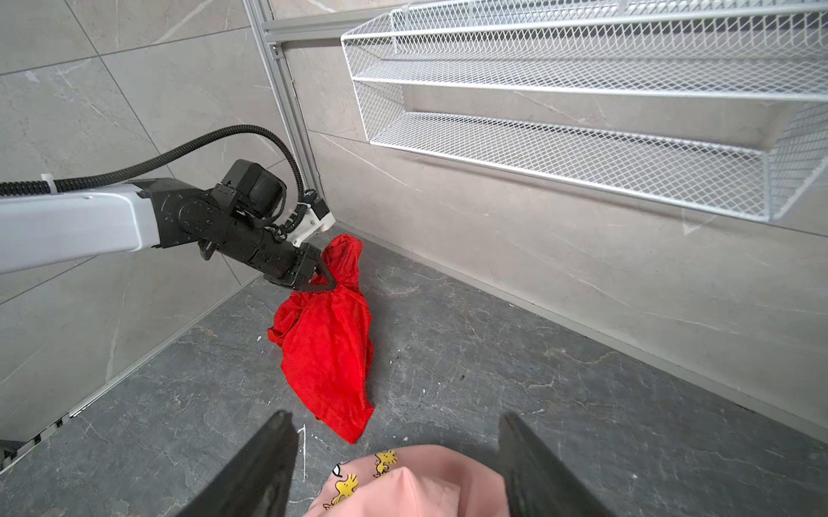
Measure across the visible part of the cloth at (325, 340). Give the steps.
Physical size ≈ 14.4 cm
Edge pixels: (277, 344), (368, 337)
Apparent size = √((368 - 277)² + (344 - 337)²) = 91 px
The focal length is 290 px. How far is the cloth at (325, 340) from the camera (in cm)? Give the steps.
Depth = focal length · physical size / apparent size = 290 · 14.4 / 91 = 45.9 cm
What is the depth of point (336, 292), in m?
0.495
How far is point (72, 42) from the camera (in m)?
0.422
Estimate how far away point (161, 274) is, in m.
0.601
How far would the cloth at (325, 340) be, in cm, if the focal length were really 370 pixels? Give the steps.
Depth = focal length · physical size / apparent size = 370 · 14.4 / 91 = 58.5 cm
